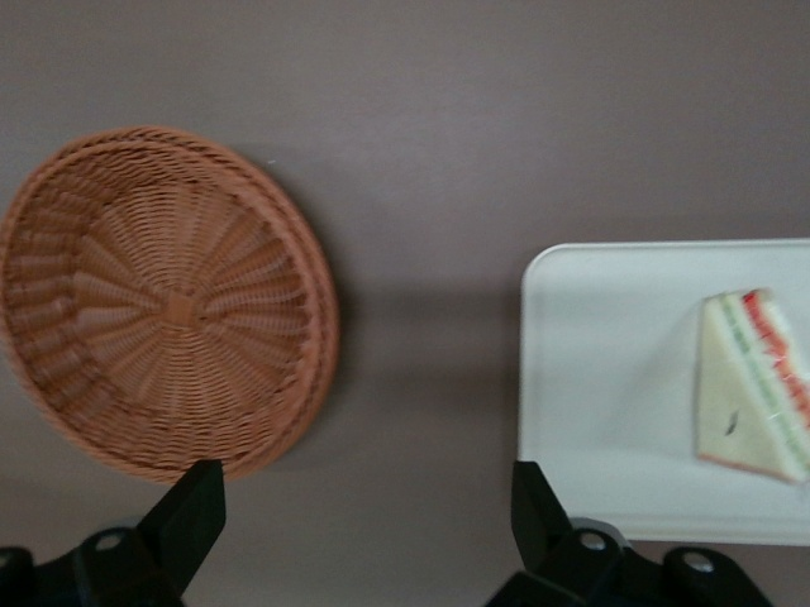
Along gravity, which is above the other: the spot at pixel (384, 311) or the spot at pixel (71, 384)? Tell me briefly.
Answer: The one that's higher is the spot at pixel (71, 384).
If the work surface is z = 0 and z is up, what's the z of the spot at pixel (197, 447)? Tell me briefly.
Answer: The spot at pixel (197, 447) is 32 mm above the work surface.
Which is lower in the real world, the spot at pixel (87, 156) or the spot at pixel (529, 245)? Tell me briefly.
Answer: The one that's lower is the spot at pixel (529, 245).
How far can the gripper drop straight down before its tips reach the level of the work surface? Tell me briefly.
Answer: To bring its tips level with the work surface, the hand must descend 265 mm.
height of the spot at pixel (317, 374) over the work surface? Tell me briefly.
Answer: Measured up from the work surface, the spot at pixel (317, 374) is at 58 mm.
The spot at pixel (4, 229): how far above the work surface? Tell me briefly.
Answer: Relative to the work surface, the height of the spot at pixel (4, 229) is 57 mm.
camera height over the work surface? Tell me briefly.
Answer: The lens's height over the work surface is 412 mm.
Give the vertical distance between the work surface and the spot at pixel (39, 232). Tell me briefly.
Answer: Measured up from the work surface, the spot at pixel (39, 232) is at 40 mm.
